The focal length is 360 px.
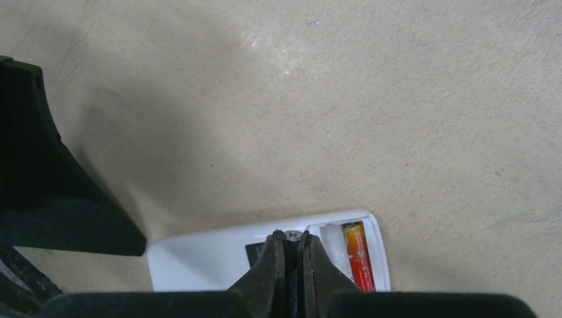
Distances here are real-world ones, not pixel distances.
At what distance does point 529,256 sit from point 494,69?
9.0 centimetres

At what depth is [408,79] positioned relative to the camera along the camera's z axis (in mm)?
175

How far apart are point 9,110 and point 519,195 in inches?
9.84

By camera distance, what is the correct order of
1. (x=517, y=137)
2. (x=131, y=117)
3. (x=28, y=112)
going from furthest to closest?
(x=131, y=117)
(x=28, y=112)
(x=517, y=137)

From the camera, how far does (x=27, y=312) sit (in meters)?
0.115

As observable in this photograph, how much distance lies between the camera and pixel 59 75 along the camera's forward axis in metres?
0.241

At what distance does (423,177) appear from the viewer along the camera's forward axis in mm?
175

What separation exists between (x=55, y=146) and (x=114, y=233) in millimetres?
59

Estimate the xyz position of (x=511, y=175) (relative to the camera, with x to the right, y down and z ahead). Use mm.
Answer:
(108, 8, 163)

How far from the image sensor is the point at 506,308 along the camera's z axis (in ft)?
0.102

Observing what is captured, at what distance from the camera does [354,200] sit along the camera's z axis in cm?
18.7

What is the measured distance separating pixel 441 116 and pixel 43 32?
0.815ft

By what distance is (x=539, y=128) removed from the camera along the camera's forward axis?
158 mm

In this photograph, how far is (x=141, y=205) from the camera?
229mm

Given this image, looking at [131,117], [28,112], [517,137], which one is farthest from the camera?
[131,117]

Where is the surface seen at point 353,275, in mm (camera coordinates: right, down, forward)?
(39, 62, 188)

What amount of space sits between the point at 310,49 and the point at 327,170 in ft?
0.208

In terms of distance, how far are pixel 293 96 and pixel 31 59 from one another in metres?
0.182

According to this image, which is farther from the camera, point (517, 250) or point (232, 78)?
point (232, 78)

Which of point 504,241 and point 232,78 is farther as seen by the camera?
point 232,78

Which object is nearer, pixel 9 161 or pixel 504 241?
pixel 504 241

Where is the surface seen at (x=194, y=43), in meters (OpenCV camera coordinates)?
(-0.049, -0.065, 0.209)

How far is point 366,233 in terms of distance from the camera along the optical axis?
18.5cm
